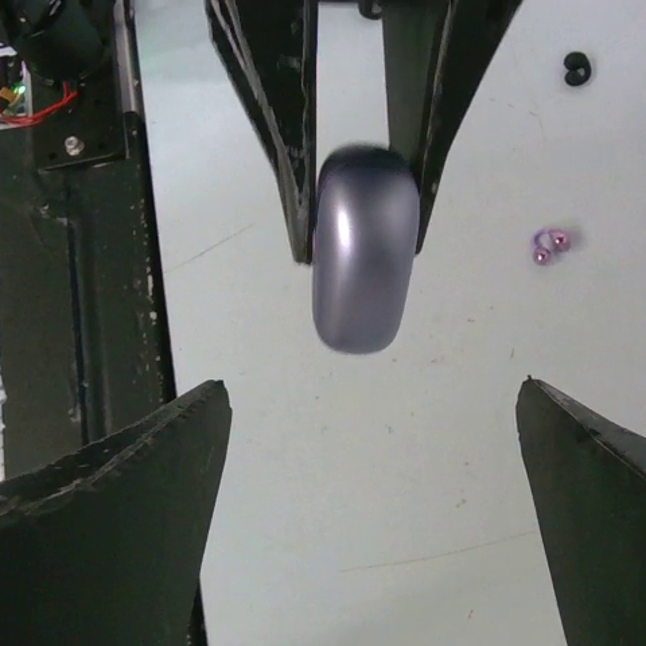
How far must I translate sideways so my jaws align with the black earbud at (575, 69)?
right by 16.0 cm
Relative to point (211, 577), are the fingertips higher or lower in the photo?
higher
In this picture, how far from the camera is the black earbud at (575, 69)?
45.9 cm
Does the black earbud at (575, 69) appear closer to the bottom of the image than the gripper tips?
no
